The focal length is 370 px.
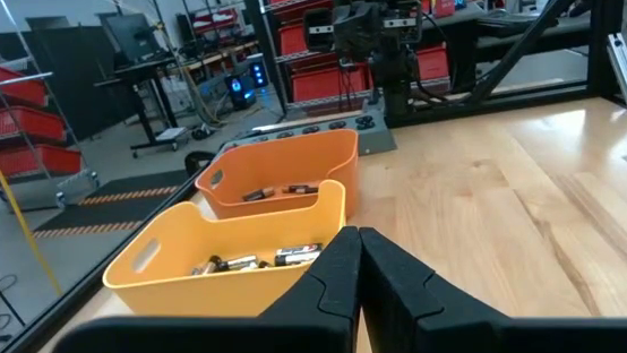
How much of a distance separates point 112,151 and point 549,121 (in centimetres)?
533.8

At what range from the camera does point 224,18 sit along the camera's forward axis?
4.91 meters

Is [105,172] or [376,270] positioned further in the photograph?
[105,172]

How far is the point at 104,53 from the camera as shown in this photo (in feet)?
15.26

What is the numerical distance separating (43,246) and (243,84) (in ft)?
11.39

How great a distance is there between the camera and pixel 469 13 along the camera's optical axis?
112.7 centimetres

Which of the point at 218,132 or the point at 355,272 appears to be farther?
the point at 218,132

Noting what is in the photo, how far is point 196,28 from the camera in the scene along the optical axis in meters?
4.82

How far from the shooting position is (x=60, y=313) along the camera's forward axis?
397 mm

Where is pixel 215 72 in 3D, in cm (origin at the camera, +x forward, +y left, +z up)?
(545.8, 142.6, 151.8)

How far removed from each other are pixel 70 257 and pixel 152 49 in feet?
9.02

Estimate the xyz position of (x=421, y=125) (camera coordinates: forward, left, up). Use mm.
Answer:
(711, -213, 101)

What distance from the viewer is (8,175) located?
3.42 meters

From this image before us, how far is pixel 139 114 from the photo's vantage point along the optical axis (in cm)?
446.5

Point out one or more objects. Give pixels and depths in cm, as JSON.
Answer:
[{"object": "yellow bin", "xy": [232, 259], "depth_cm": 41.5}]

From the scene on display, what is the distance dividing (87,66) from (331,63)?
3.27 m

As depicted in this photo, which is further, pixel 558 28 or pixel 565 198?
pixel 558 28

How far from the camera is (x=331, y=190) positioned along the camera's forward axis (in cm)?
37.7
